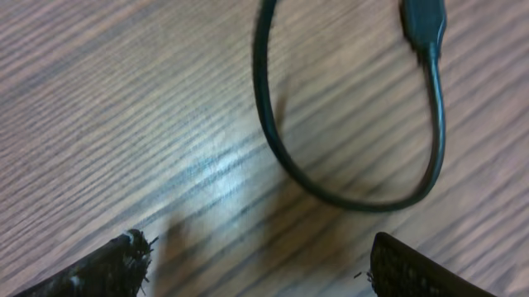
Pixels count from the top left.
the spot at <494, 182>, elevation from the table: 0.0 cm.
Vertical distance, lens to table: 12.5 cm.
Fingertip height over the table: 2.6 cm.
